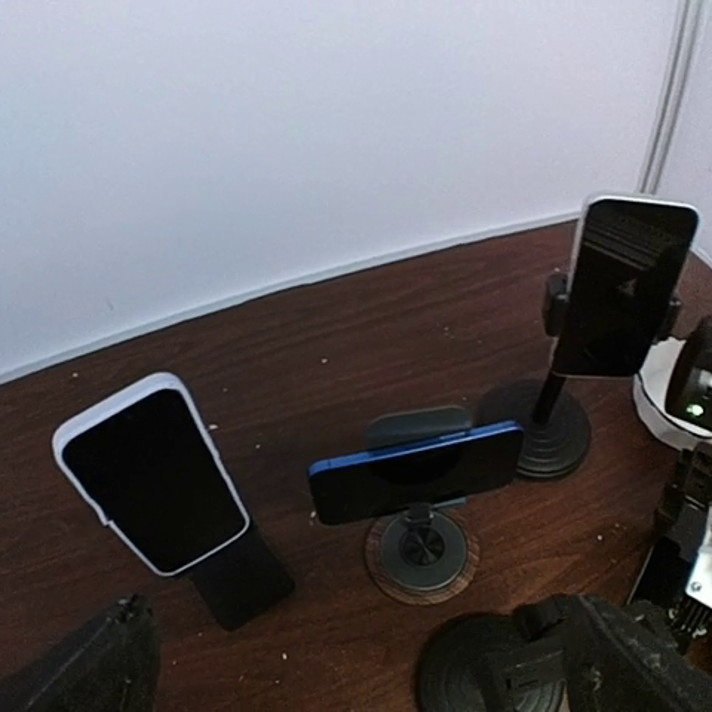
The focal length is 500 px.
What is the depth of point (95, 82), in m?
0.392
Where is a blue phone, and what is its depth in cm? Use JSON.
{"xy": [417, 472], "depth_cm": 32.3}
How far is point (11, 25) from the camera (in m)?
0.314
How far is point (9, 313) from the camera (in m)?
0.519
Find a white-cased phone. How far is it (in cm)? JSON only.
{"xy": [150, 475], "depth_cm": 25.1}
